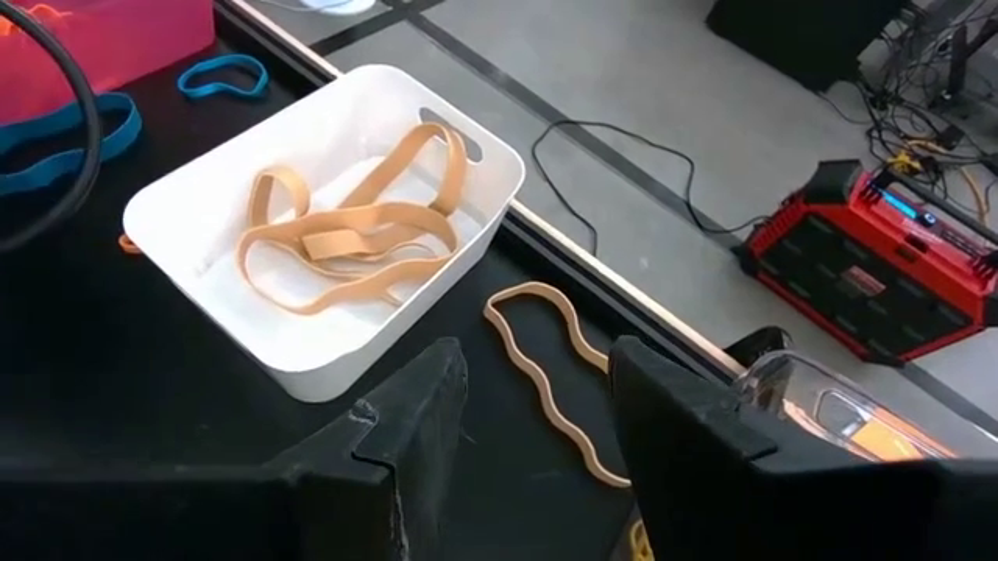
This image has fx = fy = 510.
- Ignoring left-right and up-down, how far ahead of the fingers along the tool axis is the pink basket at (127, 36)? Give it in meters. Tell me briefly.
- Approx. 0.310 m.
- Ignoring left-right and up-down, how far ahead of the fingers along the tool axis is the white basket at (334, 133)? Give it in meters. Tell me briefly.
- Approx. 0.254 m.
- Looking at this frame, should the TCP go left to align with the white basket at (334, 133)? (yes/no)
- Yes.
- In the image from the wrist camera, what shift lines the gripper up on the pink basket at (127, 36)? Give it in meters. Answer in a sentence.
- The move is 0.282 m left and 0.092 m up.
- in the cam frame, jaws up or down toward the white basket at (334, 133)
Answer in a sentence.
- Head up to aim at the white basket at (334, 133).
